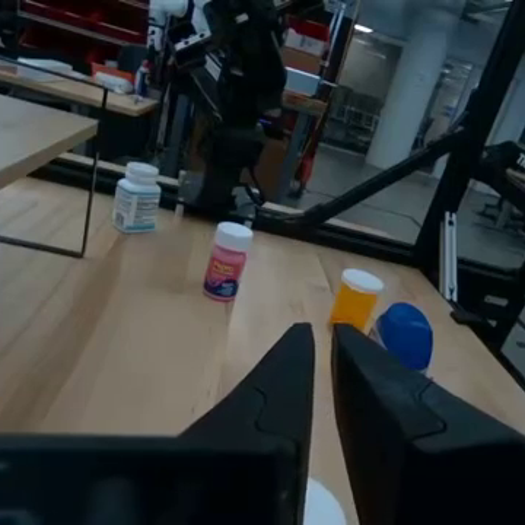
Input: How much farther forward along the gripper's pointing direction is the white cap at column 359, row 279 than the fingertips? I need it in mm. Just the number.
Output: 367
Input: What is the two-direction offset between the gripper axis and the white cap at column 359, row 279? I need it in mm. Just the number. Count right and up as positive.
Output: 66, -126
